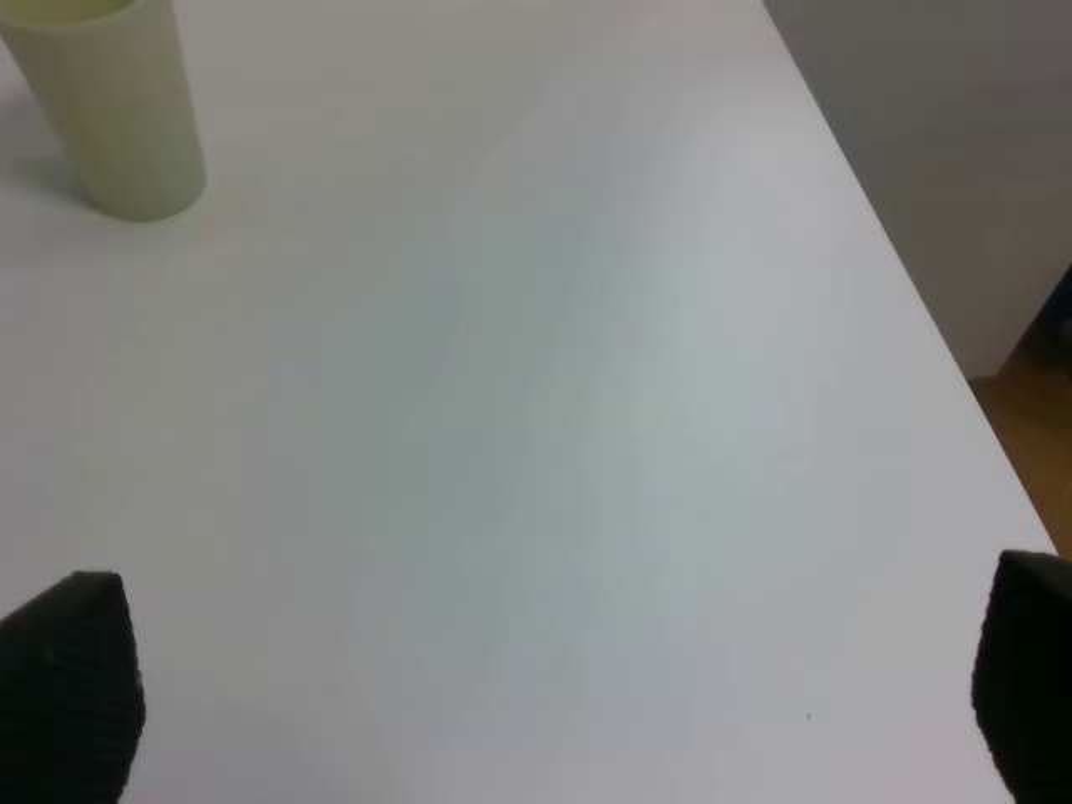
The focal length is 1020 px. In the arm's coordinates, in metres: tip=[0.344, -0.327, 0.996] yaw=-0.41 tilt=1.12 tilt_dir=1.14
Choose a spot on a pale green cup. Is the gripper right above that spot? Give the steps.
Pale green cup: at (97, 59)
Where the gripper would land: below the image
Error right in the image: about -0.162 m
Error up in the image: about 0.318 m
Image right, in the arm's axes = (cos(yaw), sin(yaw)) = (cos(-0.41), sin(-0.41)) = (0.917, -0.399)
Image up, in the arm's axes = (-sin(yaw), cos(yaw)) = (0.399, 0.917)
Move = error right * image right + error up * image up = -0.162 * (0.917, -0.399) + 0.318 * (0.399, 0.917) = (-0.022, 0.356) m
Goal = tip + move = (0.344, -0.327) + (-0.022, 0.356) = (0.322, 0.029) m
Length of the move = sqrt((-0.022)^2 + 0.356^2) = 0.357 m
Lined up (within 0.02 m)? 0.357 >= 0.02, so no
